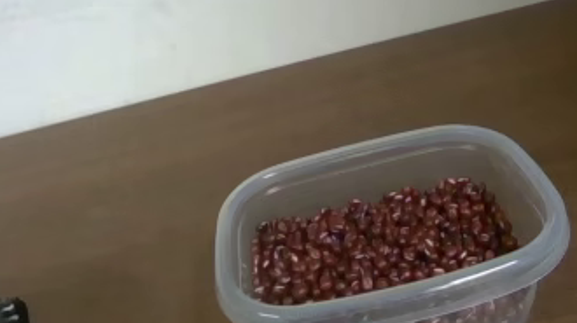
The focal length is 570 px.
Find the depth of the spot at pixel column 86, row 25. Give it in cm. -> roughly 58.8 centimeters
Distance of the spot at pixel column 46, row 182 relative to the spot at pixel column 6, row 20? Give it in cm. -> roughly 18.1 centimeters
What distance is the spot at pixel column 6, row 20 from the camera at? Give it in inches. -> roughly 22.8 inches
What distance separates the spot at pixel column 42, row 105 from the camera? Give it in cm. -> roughly 62.8 centimeters
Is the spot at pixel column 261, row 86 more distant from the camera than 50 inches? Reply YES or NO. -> NO
